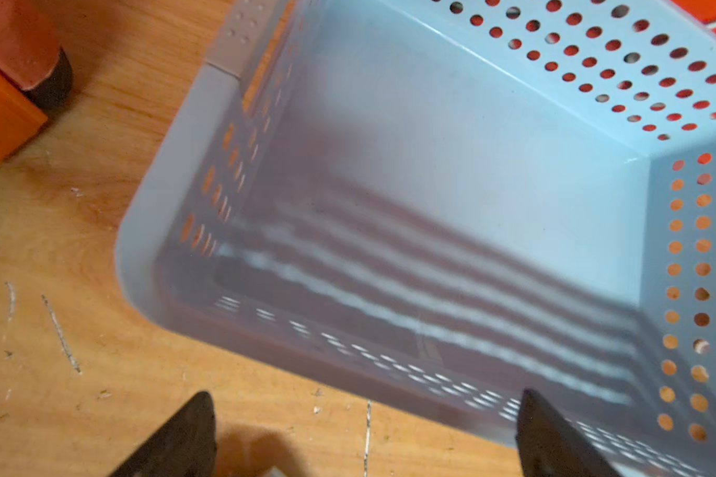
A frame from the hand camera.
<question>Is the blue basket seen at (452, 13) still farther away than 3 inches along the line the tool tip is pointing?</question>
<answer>Yes.</answer>
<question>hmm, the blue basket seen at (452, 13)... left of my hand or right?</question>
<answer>Right.</answer>
